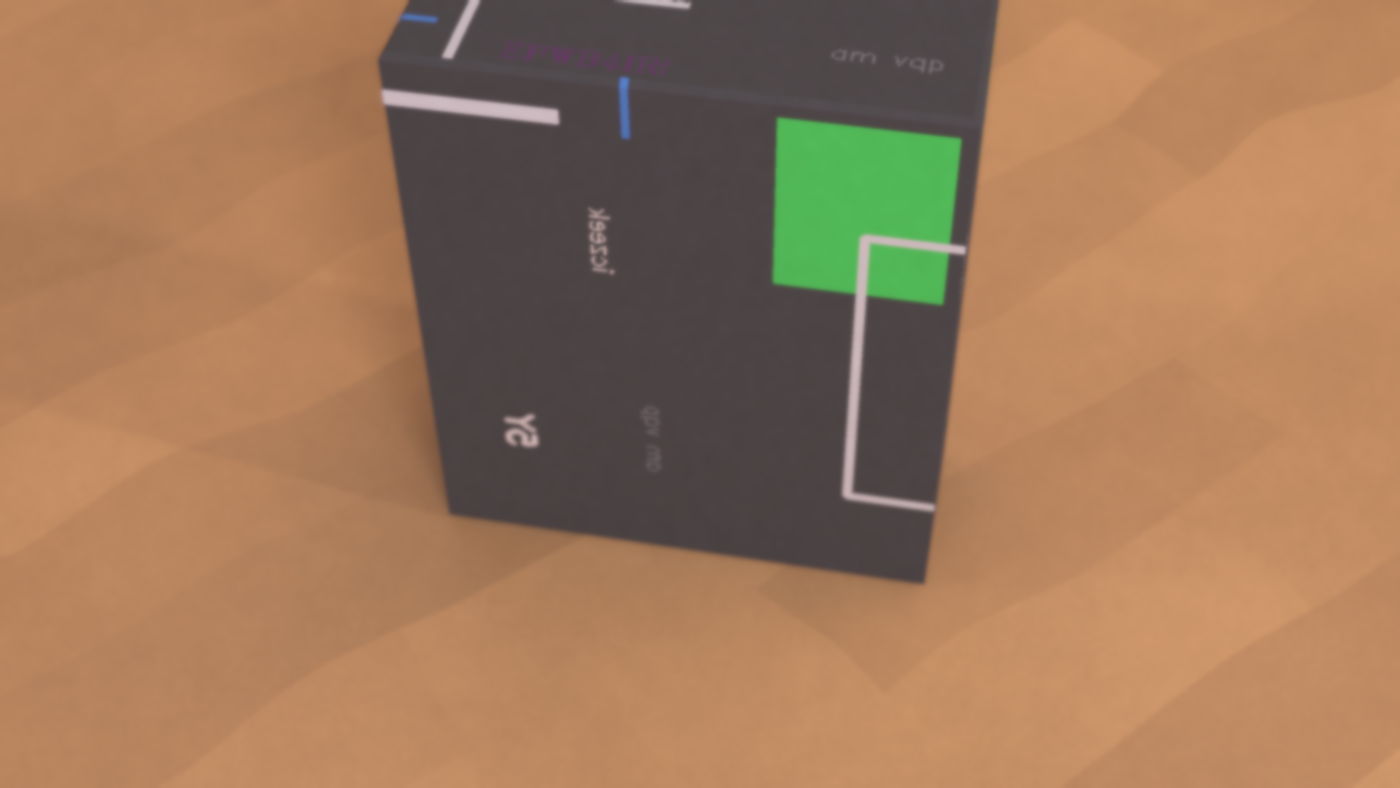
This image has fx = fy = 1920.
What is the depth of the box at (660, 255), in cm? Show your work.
True size ≈ 6.8 cm
Edges: (403, 224), (963, 292)
Size in the image = sqrt((963 - 403)^2 + (292 - 224)^2) = 564 px
Depth = focal length * true size / size in the image = 1920 * 6.8 / 564 = 23.1 cm
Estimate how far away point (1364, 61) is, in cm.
34.8
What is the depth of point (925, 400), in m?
0.24
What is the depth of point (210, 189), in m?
0.33
